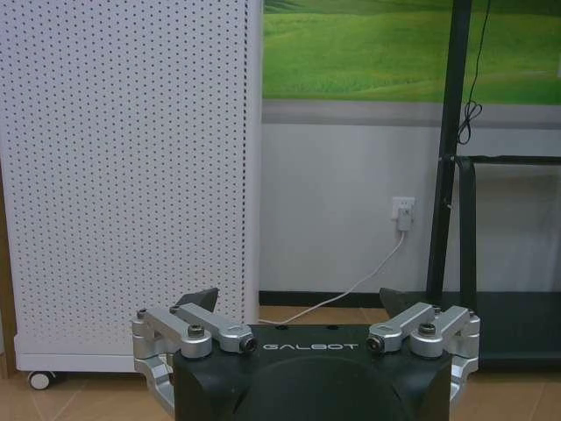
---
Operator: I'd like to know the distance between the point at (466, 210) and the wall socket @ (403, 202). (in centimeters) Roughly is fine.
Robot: 29 cm
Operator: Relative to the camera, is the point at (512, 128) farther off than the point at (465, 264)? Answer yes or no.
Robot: Yes
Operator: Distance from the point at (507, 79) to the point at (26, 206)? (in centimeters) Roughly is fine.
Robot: 152 cm
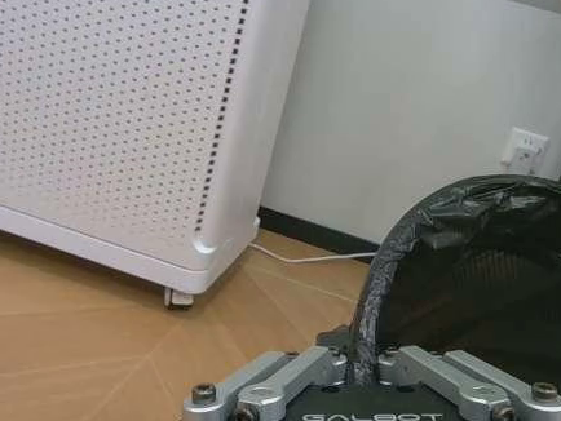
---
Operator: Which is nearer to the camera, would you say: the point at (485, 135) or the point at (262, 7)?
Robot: The point at (262, 7)
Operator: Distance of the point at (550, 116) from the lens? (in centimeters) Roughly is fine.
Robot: 111 cm
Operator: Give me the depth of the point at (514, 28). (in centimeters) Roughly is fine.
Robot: 108 cm
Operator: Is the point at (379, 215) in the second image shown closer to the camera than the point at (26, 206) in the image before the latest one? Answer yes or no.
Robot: No
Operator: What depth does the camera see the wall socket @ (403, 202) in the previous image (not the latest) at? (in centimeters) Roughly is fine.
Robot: 128 cm
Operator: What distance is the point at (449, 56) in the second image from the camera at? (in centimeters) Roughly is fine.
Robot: 114 cm
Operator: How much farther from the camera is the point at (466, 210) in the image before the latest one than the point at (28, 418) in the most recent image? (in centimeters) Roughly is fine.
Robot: 38 cm
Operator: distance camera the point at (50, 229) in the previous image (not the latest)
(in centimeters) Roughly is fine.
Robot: 76 cm
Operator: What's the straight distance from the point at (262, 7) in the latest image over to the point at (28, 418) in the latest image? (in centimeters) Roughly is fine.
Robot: 61 cm
